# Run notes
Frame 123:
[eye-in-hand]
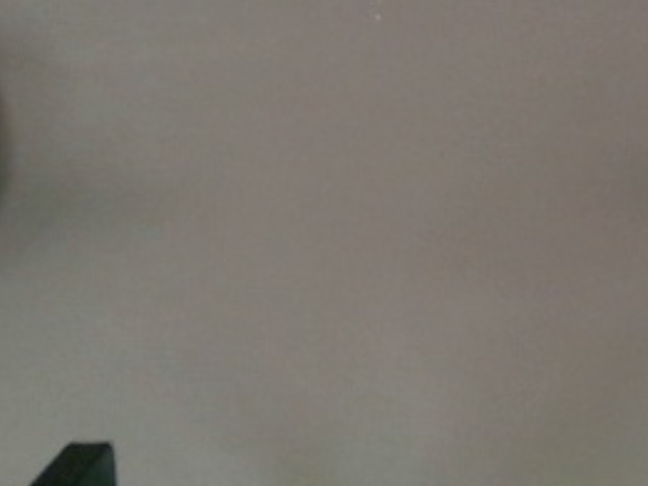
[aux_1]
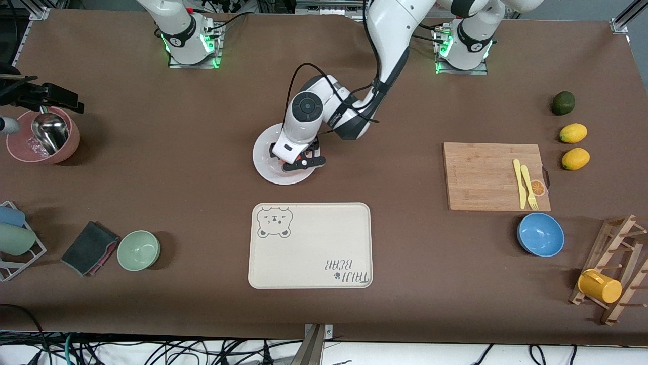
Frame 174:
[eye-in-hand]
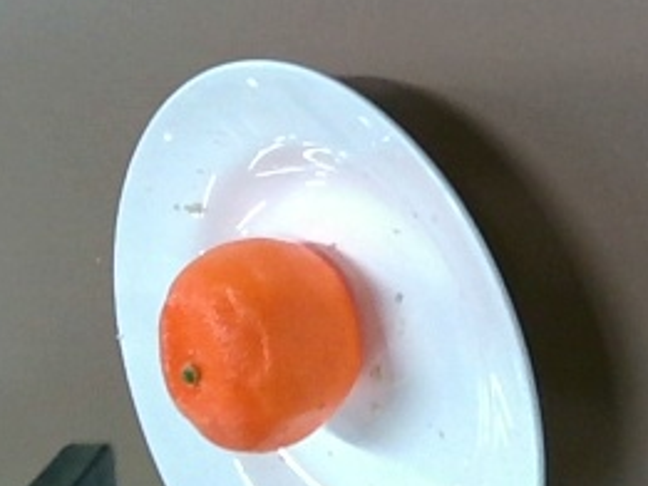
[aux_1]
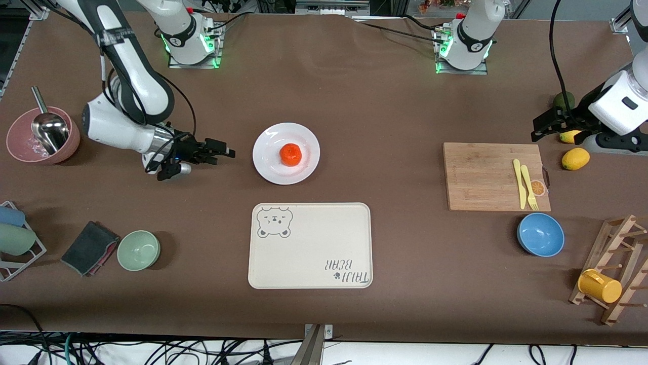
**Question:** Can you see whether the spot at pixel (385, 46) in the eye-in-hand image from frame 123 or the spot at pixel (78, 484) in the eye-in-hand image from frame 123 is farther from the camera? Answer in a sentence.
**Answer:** The spot at pixel (385, 46) in the eye-in-hand image from frame 123 is the farther one.

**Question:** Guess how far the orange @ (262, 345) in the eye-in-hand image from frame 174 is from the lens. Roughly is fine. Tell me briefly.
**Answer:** 33 cm from the camera.

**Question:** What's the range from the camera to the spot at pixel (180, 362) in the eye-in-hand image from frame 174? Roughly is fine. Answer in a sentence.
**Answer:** It's 35 cm away.

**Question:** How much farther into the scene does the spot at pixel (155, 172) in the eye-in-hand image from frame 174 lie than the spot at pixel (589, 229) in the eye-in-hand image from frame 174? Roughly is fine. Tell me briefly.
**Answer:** Roughly 12 cm.

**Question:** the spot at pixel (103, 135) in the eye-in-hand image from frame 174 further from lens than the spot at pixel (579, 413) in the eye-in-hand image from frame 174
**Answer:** Yes.

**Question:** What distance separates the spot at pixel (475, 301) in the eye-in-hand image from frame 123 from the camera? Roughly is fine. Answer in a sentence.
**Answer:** It's about 64 cm away.

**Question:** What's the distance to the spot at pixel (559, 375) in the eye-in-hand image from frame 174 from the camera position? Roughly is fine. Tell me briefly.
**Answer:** Depth: 31 cm.

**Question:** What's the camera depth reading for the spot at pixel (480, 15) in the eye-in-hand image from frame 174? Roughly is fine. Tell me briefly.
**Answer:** About 30 cm from the camera.

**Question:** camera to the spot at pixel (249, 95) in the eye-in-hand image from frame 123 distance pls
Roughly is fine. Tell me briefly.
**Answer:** Maybe 60 cm.

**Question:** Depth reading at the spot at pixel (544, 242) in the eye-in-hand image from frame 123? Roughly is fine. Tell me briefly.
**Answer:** Looks like 61 cm.

